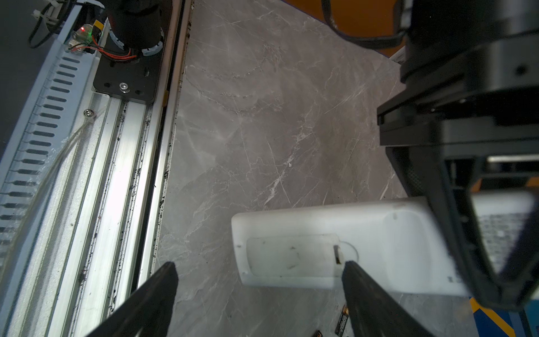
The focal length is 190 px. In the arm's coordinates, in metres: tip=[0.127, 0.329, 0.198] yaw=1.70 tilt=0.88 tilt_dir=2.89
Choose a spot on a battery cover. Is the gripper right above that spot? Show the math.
Battery cover: at (291, 256)
Going straight down, the gripper lands at: (237, 260)
Offset right in the picture ≈ 0.028 m
Offset up in the picture ≈ 0.003 m
Picture right, in the arm's axes = (cos(yaw), sin(yaw)) = (cos(1.70), sin(1.70)) = (-0.129, 0.992)
Picture up, in the arm's axes = (-sin(yaw), cos(yaw)) = (-0.992, -0.129)
Move = offset right · picture right + offset up · picture up = 0.028 · (-0.129, 0.992) + 0.003 · (-0.992, -0.129) = (-0.007, 0.027) m
Target = tip + move = (0.127, 0.329) + (-0.007, 0.027) = (0.120, 0.356) m
Distance to move = √((-0.007)² + 0.027²) = 0.028 m
Lined up (within 0.02 m)? 0.028 ≥ 0.02, so no
